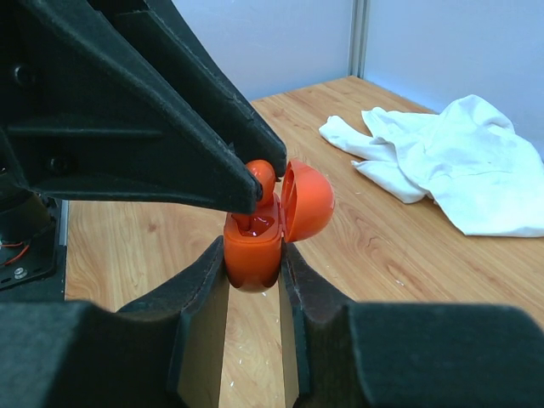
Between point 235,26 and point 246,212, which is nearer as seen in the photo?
point 246,212

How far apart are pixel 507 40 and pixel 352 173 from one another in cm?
33.9

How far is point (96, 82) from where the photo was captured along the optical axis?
0.094m

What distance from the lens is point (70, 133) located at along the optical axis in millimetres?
100

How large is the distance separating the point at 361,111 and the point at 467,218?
1.018 ft

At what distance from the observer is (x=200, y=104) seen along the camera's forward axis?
11.3 cm

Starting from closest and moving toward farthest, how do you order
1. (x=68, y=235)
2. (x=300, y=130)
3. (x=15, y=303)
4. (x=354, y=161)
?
1. (x=15, y=303)
2. (x=68, y=235)
3. (x=354, y=161)
4. (x=300, y=130)

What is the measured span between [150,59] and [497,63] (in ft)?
2.147

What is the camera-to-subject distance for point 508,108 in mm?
571

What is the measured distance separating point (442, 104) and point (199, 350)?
763 millimetres

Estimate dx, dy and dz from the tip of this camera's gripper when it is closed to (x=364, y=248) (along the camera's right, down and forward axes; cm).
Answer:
(12.3, 3.8, 25.9)

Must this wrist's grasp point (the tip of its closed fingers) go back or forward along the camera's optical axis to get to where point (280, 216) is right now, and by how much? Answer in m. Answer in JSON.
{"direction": "back", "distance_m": 0.027}

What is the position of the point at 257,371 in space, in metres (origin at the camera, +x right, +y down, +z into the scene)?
(-0.011, 0.156, 0.302)

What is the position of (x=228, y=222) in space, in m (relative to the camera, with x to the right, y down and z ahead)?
(-0.015, 0.007, 0.119)

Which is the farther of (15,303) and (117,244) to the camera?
(117,244)

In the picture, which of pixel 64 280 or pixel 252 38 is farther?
pixel 252 38

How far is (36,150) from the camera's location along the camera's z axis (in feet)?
0.352

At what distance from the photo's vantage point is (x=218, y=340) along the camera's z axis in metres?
0.108

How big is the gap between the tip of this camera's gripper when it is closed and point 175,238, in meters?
0.323

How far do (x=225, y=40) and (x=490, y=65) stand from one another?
1.715 feet

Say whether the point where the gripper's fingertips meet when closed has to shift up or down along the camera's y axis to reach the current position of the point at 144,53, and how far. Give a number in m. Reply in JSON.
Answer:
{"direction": "up", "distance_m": 0.069}

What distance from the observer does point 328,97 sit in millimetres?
782

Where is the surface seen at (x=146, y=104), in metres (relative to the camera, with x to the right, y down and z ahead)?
(-0.035, -0.027, 0.093)

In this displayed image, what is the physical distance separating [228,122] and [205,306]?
6.2 cm

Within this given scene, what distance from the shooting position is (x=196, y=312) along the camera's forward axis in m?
0.072

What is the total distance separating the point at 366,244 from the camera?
0.413 m

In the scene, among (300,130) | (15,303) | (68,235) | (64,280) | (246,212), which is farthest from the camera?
(300,130)
